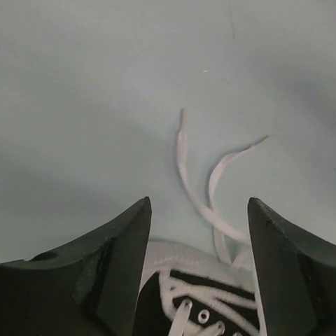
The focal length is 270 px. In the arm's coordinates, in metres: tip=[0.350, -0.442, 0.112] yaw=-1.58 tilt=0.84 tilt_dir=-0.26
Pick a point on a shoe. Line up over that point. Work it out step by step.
Shoe: at (198, 308)
Spot straight below the gripper: (171, 183)
Gap right in the picture ≈ 0.013 m
Gap up in the picture ≈ -0.092 m
Picture right, in the arm's axes = (cos(yaw), sin(yaw)) = (cos(-1.58), sin(-1.58)) = (-0.009, -1.000)
Picture up, in the arm's axes = (-sin(yaw), cos(yaw)) = (1.000, -0.009)
Move = gap right × picture right + gap up × picture up = 0.013 × (-0.009, -1.000) + (-0.092) × (1.000, -0.009) = (-0.092, -0.012) m
Goal = tip + move = (0.350, -0.442) + (-0.092, -0.012) = (0.258, -0.454) m
Length of the move = √((-0.092)² + (-0.012)²) = 0.093 m
Lined up to begin with (within 0.02 m)? 0.093 ≥ 0.02, so no
